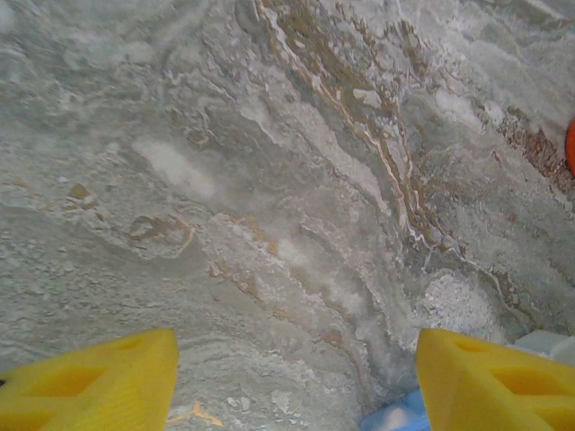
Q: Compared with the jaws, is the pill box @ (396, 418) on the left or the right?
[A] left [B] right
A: [B]
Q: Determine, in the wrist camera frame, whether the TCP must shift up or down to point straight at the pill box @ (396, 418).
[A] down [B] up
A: [A]
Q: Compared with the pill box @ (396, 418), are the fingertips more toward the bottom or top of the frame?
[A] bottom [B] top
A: [B]
